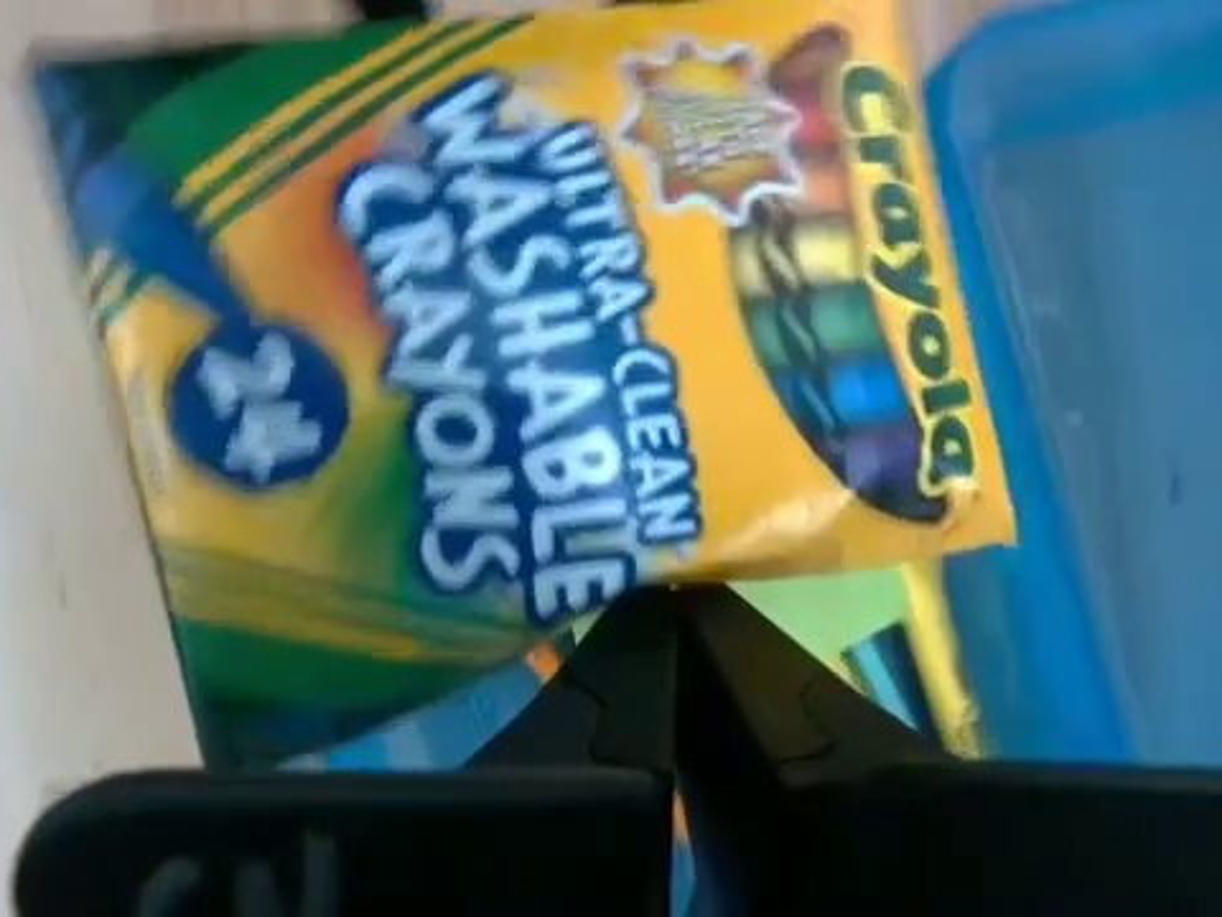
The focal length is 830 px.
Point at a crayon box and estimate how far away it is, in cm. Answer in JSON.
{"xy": [523, 357], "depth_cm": 8.3}
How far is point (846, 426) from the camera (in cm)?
8.9
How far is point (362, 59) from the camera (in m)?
0.084
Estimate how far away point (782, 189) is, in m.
0.089
